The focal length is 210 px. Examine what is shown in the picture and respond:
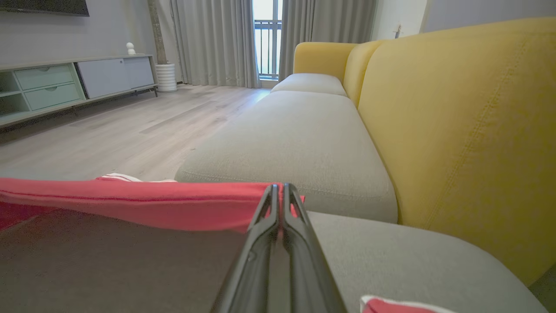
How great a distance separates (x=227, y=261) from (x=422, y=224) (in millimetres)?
396

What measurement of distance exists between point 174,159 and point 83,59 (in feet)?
4.93

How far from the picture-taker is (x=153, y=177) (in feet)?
3.61

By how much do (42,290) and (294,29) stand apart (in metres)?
3.61

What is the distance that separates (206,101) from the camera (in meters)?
2.60

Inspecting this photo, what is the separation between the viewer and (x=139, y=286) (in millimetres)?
215

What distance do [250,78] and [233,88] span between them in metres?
0.32

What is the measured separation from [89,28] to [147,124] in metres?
1.41

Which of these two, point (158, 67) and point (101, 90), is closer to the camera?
point (101, 90)

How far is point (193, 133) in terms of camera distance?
1.67 metres

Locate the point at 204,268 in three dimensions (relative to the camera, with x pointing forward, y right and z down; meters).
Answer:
(0.239, -0.082, 0.106)

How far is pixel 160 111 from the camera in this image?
2.16 m

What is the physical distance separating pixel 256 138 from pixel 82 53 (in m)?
2.66

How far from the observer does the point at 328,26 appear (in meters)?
2.93

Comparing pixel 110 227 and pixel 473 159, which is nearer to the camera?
pixel 110 227

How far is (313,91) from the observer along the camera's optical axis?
1.40 m

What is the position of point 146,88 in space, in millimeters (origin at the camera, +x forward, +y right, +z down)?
(2557, -1602, -1039)

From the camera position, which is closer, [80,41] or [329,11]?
[80,41]

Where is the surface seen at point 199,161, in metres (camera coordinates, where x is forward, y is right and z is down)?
(0.535, -0.198, -0.029)

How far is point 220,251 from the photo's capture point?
261mm

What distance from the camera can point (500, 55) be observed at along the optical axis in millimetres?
296

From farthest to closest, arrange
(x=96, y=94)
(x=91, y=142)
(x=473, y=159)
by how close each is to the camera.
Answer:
(x=96, y=94), (x=91, y=142), (x=473, y=159)

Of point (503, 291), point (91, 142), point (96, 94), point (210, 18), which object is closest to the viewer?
point (503, 291)
